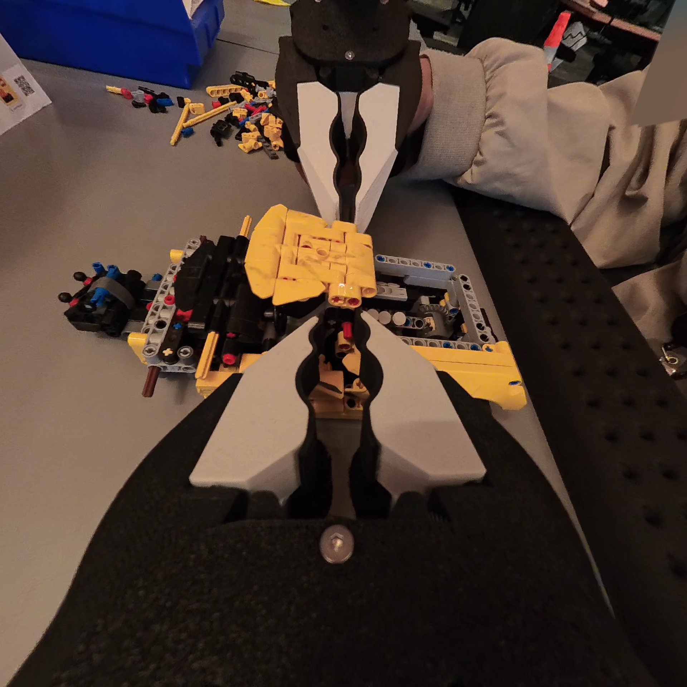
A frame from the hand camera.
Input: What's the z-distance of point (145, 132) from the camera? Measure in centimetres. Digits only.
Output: 28.4
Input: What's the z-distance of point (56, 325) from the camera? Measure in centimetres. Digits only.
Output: 16.9
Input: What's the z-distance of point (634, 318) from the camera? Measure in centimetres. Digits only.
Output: 27.3
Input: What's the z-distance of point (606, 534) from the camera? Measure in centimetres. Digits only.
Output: 15.5
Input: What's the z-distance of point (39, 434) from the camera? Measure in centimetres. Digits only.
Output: 13.9
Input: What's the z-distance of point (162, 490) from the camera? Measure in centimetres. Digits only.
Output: 6.1
